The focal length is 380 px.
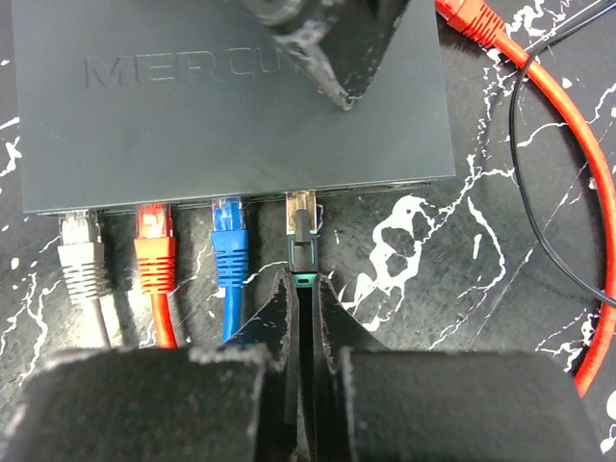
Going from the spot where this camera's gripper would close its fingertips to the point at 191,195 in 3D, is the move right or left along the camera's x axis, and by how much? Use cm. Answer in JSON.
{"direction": "left", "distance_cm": 4.2}

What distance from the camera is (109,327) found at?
155 mm

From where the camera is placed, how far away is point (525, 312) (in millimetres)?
167

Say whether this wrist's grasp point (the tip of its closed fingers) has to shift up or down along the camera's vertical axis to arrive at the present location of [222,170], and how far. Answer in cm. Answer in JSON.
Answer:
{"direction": "up", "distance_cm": 4.3}

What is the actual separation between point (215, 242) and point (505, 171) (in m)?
0.131

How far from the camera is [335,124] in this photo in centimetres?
14.0

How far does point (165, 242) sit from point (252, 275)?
0.038m

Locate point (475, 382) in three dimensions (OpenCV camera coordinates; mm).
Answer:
(14, 12, 32)

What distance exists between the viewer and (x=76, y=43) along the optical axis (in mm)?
136

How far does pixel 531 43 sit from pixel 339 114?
10.9 centimetres

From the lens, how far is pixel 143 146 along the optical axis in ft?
0.442

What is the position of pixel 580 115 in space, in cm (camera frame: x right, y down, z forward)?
(12.2, -5.4, 16.9)

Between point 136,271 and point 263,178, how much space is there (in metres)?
0.069

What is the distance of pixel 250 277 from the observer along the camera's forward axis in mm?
160

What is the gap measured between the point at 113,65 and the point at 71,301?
0.095m

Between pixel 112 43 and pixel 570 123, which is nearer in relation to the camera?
pixel 112 43

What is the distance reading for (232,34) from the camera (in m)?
0.140

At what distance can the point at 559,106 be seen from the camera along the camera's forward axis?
17.0 centimetres

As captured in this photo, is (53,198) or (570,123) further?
(570,123)

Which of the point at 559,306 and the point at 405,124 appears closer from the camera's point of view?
the point at 405,124

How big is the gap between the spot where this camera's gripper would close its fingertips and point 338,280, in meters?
0.018

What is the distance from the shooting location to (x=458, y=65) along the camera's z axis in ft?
0.563

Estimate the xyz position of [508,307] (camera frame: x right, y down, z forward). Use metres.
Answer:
(0.088, 0.032, 0.166)

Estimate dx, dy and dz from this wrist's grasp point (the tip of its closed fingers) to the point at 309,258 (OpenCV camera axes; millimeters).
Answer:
(1, -11, -7)

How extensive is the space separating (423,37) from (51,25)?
0.453 ft
